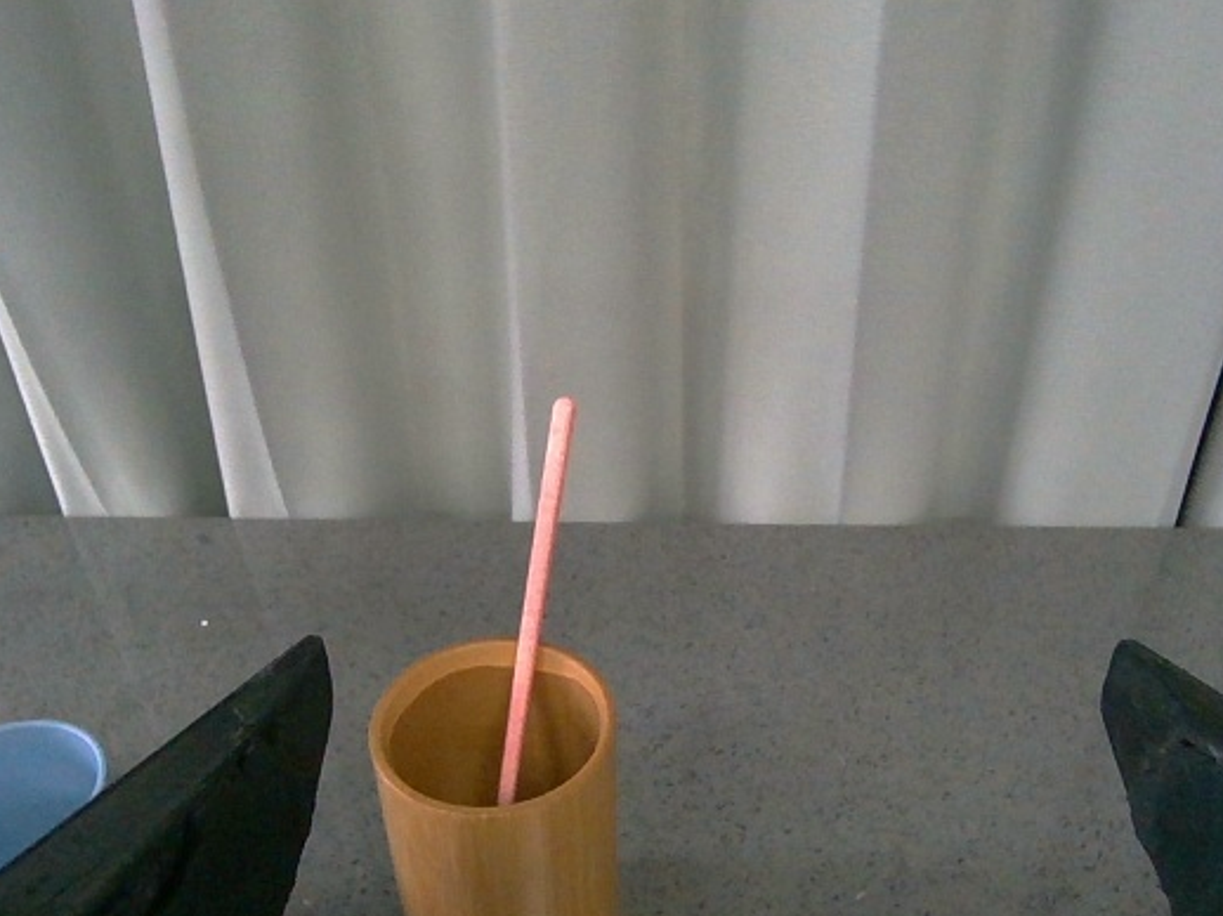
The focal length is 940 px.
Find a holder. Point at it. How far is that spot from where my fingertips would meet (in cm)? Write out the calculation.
Where the fingertips would meet: pixel (696, 665), depth: about 10.0 cm
Holder: pixel (496, 869), depth: about 28.9 cm
Forward = object depth - fingertip depth = 28.9 - 10.0 = 18.9 cm
Right of the fingertips: about -4.7 cm
Down from the fingertips: about 10.6 cm
Distance = sqrt(forward^2 + right^2 + down^2) = sqrt(18.9^2 + (-4.7)^2 + 10.6^2) = 22.2 cm
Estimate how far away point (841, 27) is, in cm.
47.4
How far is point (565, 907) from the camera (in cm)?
31.2
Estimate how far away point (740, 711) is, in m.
0.491
